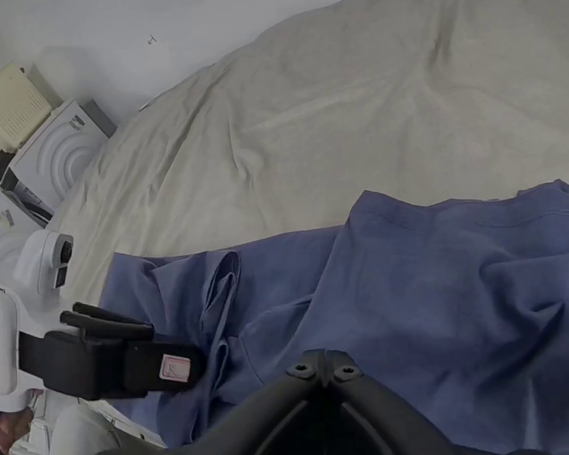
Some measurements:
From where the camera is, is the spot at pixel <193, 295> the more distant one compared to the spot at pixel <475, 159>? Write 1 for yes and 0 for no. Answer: 1
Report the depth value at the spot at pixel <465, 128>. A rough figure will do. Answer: Roughly 22cm.
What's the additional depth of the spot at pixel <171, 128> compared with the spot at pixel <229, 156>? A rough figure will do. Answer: Roughly 25cm.
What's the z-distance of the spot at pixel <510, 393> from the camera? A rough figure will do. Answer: Roughly 10cm.
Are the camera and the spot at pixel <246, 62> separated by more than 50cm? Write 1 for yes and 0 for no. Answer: 1
